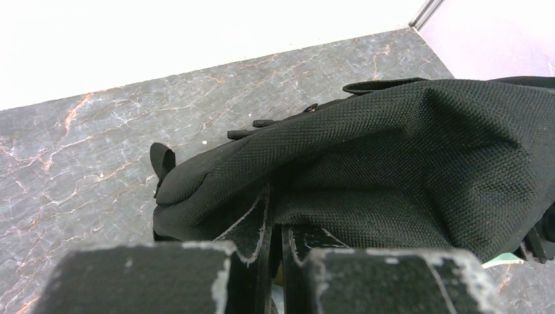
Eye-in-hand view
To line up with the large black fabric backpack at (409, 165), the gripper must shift right.
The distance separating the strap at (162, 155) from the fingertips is 34 centimeters.
